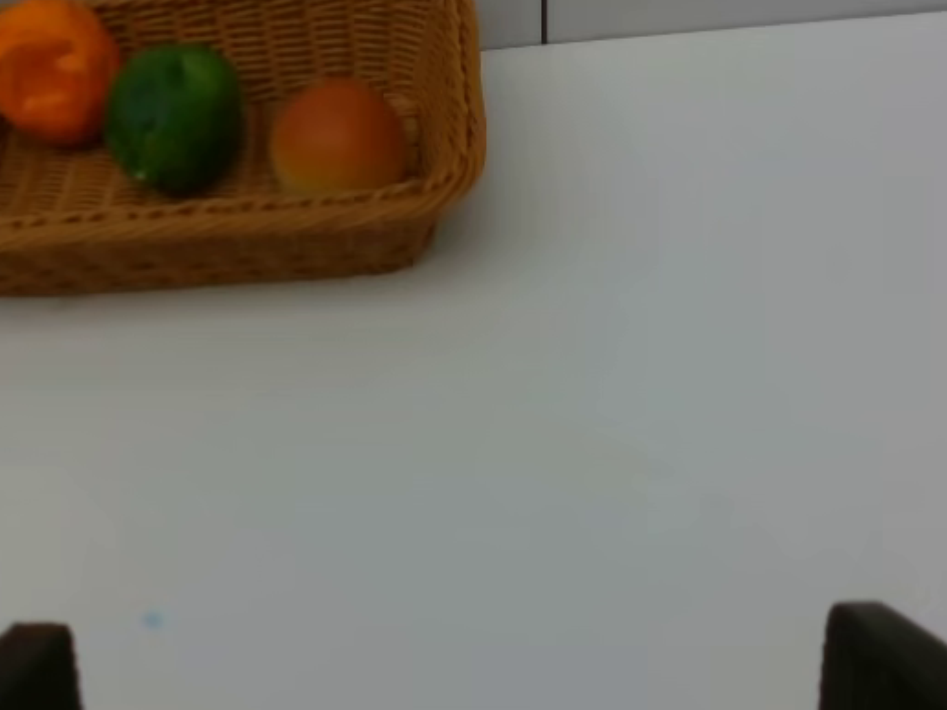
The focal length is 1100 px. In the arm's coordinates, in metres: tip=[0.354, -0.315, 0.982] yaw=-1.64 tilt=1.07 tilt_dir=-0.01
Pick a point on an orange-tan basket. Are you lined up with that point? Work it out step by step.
Orange-tan basket: at (195, 252)
Going straight down, the gripper lands: below the picture
Error right in the picture ≈ -0.127 m
Error up in the picture ≈ 0.314 m
Picture right, in the arm's axes = (cos(yaw), sin(yaw)) = (cos(-1.64), sin(-1.64)) = (-0.069, -0.998)
Picture up, in the arm's axes = (-sin(yaw), cos(yaw)) = (0.998, -0.069)
Move = error right × picture right + error up × picture up = -0.127 × (-0.069, -0.998) + 0.314 × (0.998, -0.069) = (0.322, 0.105) m
Target = tip + move = (0.354, -0.315) + (0.322, 0.105) = (0.676, -0.210) m
Distance to move = √(0.322² + 0.105²) = 0.339 m
Lined up (within 0.02 m)? 0.339 ≥ 0.02, so no
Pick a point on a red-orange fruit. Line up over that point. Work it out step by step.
Red-orange fruit: at (336, 136)
Going straight down, the gripper lands: below the picture
Error right in the picture ≈ -0.062 m
Error up in the picture ≈ 0.369 m
Picture right, in the arm's axes = (cos(yaw), sin(yaw)) = (cos(-1.64), sin(-1.64)) = (-0.069, -0.998)
Picture up, in the arm's axes = (-sin(yaw), cos(yaw)) = (0.998, -0.069)
Move = error right × picture right + error up × picture up = -0.062 × (-0.069, -0.998) + 0.369 × (0.998, -0.069) = (0.373, 0.036) m
Target = tip + move = (0.354, -0.315) + (0.373, 0.036) = (0.727, -0.279) m
Distance to move = √(0.373² + 0.036²) = 0.375 m
Lined up before the move (within 0.02 m)? 0.375 ≥ 0.02, so no
